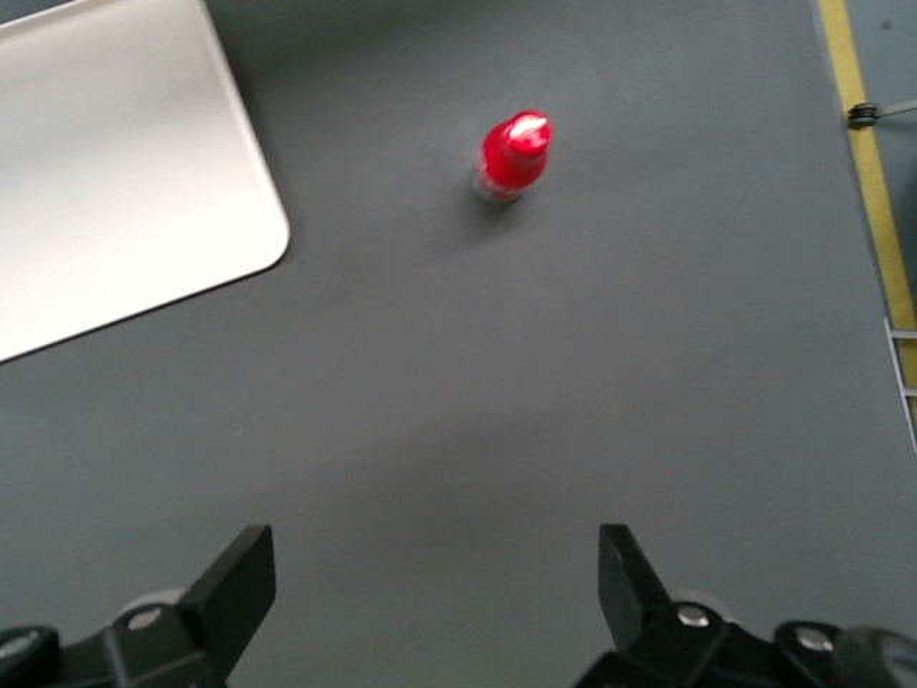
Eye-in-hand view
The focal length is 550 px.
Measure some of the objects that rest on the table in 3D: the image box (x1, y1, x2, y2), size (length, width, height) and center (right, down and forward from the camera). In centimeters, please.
1. red bottle: [474, 110, 552, 202], [4.2, 4.1, 17.8], [3.4, -13.6, 43.6] cm

